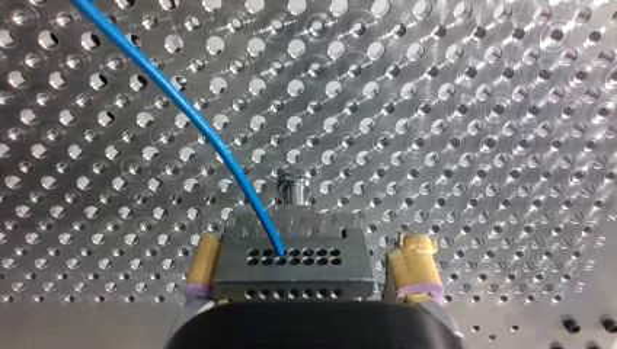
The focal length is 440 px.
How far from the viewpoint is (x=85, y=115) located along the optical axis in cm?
23.2

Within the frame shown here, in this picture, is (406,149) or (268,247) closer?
(268,247)

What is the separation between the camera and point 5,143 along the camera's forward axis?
23.8 centimetres

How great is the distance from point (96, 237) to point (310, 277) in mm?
201

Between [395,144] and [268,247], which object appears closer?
[268,247]

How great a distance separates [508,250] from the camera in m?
0.29

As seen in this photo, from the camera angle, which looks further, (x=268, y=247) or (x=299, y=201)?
(x=299, y=201)

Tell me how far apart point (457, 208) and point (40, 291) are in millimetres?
277

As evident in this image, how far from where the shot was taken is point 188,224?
0.886 ft

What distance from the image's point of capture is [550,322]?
0.33 meters

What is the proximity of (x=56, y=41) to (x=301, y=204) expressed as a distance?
5.90 inches

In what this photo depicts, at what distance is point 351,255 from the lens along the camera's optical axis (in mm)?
128

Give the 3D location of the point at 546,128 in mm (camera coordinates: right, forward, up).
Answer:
(132, 246, 32)

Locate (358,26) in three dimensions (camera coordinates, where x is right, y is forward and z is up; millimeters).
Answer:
(24, 215, 78)

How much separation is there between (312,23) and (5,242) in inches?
9.00

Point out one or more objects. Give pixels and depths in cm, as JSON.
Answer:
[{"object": "small grey block connector", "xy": [294, 265], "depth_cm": 12.6}]

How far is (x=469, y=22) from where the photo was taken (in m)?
0.21

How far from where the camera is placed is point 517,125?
24.4 centimetres
